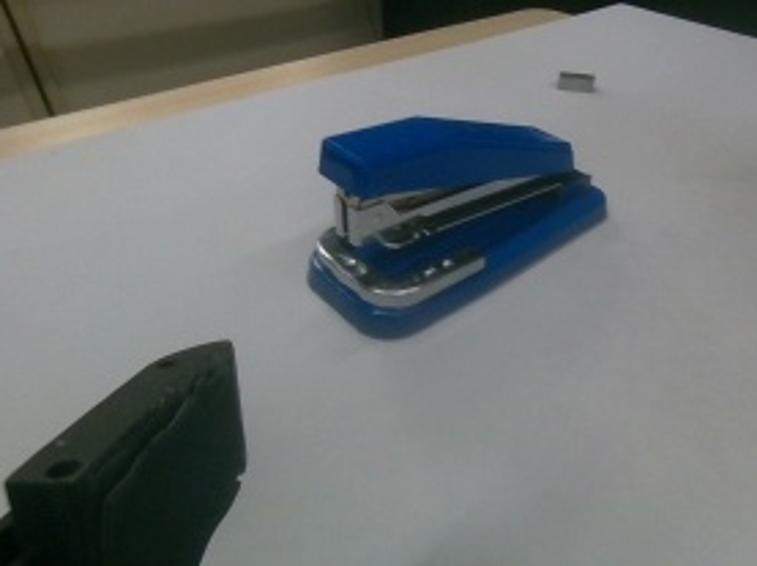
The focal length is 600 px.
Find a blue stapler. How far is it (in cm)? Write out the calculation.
Position in the image: (465, 198)
Edge pixels: (309, 272), (541, 133)
Size in pixels = sqrt((541 - 309)**2 + (272 - 133)**2) = 270 px
Real size ~ 10.8 cm
Depth = focal length * real size / size in pixels = 600 * 10.8 / 270 = 24.0 cm
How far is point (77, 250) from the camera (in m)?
0.245
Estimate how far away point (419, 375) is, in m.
0.197
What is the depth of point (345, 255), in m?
0.215
